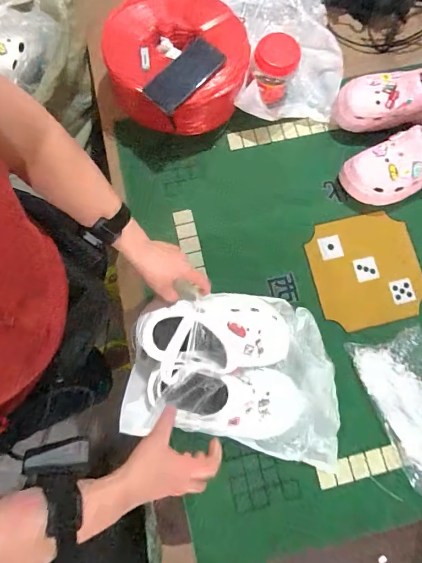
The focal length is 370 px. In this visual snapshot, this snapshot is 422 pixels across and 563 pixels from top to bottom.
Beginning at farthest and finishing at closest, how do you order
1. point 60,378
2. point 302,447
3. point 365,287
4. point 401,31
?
point 401,31, point 365,287, point 302,447, point 60,378

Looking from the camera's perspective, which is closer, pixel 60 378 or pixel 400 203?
pixel 60 378

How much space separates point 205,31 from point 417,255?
2.064 feet

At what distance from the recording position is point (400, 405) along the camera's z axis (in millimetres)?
710

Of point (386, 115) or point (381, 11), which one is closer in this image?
point (386, 115)

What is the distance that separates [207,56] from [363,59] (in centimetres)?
43.6

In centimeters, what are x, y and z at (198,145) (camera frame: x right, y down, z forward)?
(-2.7, -30.8, 79.0)

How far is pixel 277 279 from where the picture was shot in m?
0.75

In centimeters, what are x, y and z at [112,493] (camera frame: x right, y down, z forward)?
(-11.0, 22.7, 44.8)

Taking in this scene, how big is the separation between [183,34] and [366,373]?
744 millimetres

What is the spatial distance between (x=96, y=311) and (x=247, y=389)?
266 mm

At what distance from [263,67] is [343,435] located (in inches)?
27.76

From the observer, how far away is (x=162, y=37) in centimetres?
67.4

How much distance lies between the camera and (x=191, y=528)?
705 millimetres

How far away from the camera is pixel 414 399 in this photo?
707 mm

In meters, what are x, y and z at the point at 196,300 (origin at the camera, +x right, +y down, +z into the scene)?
(-0.025, 0.024, 0.639)

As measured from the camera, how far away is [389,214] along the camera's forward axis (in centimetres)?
78.7

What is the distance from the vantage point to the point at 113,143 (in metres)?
0.79

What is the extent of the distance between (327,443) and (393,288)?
0.32m

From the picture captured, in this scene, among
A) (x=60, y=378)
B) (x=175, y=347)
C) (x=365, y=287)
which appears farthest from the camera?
(x=365, y=287)

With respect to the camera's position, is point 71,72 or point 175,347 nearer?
point 175,347

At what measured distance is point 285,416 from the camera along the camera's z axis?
2.103 feet

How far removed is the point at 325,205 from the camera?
0.78 m
